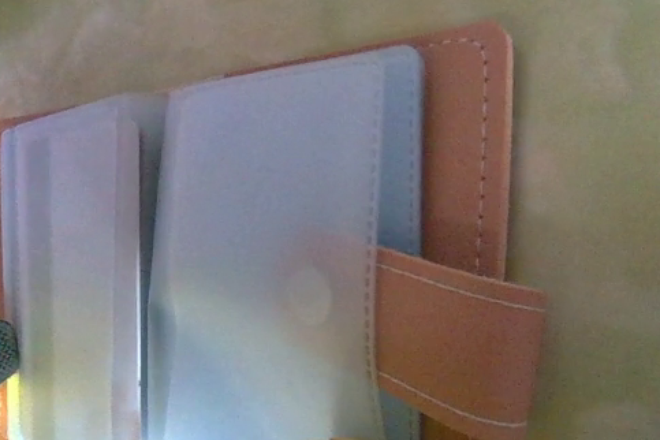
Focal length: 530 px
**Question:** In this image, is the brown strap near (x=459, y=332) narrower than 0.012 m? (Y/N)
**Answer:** N

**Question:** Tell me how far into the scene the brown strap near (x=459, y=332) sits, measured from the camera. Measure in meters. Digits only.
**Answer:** 0.073

